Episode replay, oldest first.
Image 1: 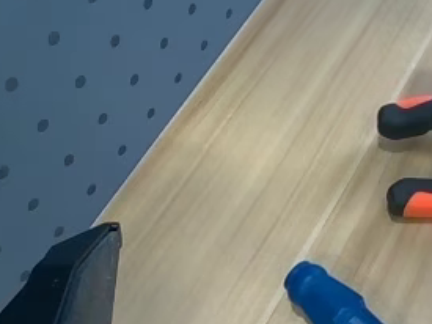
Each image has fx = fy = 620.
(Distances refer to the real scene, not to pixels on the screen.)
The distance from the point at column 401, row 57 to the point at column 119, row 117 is 0.15 m.
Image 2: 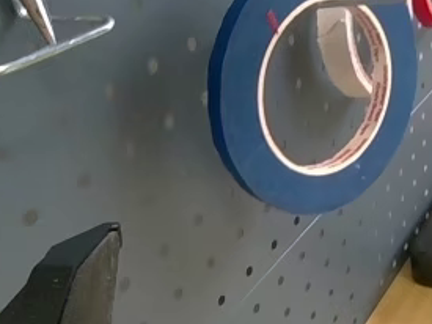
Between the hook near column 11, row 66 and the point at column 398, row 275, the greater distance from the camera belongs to the point at column 398, row 275.
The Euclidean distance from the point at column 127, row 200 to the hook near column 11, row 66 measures 0.07 m.
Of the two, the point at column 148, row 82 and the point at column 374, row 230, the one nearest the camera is the point at column 148, row 82.
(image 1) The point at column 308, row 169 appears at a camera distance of 0.31 m.
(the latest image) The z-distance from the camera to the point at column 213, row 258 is 0.29 m.
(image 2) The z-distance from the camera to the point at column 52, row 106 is 0.21 m.
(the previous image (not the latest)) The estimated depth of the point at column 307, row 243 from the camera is 0.28 m.
